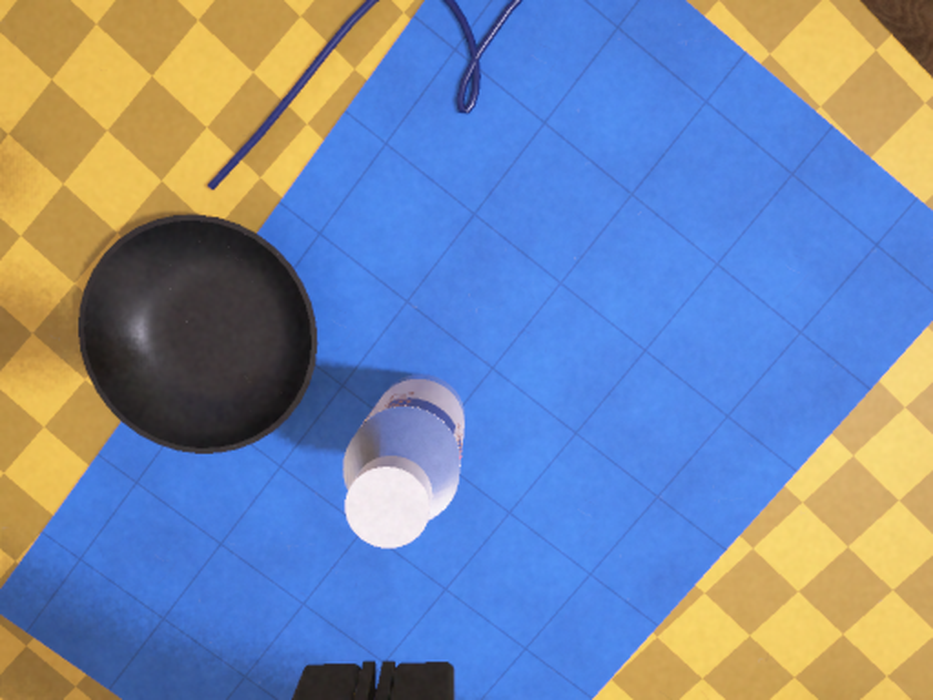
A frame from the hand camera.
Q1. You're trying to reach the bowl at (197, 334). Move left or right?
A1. left

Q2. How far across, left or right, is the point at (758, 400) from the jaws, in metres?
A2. right by 0.18 m

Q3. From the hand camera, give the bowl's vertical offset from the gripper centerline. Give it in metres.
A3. up by 0.04 m

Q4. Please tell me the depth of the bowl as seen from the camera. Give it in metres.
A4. 0.35 m

